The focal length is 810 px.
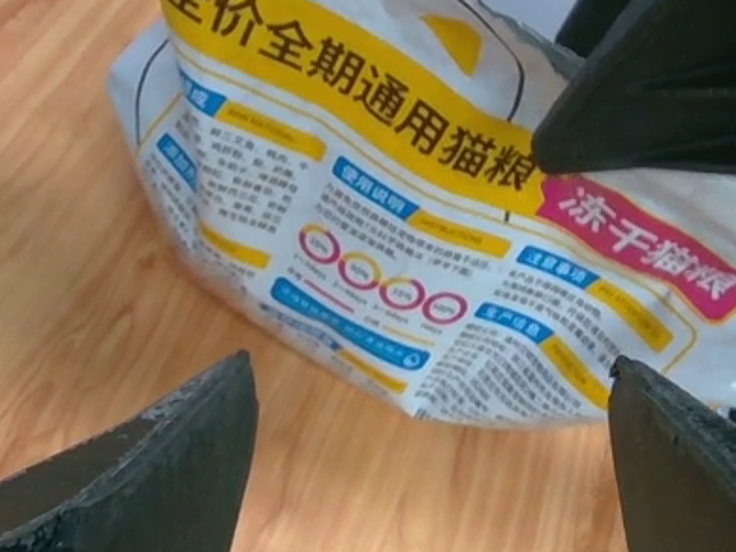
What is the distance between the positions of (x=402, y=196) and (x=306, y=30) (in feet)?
0.217

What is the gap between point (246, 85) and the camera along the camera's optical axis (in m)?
0.278

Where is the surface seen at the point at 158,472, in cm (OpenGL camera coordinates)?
(-2.5, -2.3, -9.8)

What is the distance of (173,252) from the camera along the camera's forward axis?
1.498 ft

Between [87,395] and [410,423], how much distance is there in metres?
0.172

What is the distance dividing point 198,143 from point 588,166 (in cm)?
15.1

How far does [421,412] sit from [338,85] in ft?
0.537

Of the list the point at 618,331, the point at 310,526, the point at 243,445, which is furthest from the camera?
the point at 310,526

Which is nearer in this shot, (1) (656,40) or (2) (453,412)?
(1) (656,40)

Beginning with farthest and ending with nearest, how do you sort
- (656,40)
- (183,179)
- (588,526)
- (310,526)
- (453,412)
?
1. (588,526)
2. (310,526)
3. (453,412)
4. (183,179)
5. (656,40)

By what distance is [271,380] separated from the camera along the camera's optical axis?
0.447 metres

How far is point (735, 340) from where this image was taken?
28.5cm

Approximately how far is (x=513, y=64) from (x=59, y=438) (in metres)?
0.287

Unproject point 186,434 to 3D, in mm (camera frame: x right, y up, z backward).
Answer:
(-24, -21, -109)

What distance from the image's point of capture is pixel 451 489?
1.499ft

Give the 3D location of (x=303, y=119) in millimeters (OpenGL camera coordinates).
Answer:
(-22, 54, -282)

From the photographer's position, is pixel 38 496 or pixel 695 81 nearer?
pixel 38 496

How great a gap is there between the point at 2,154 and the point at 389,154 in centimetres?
26.2

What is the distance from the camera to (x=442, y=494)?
453mm

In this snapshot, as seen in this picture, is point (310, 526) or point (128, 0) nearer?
point (310, 526)

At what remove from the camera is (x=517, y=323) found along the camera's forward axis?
1.058 ft

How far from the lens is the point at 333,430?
448 millimetres

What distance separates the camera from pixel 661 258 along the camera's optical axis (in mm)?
281
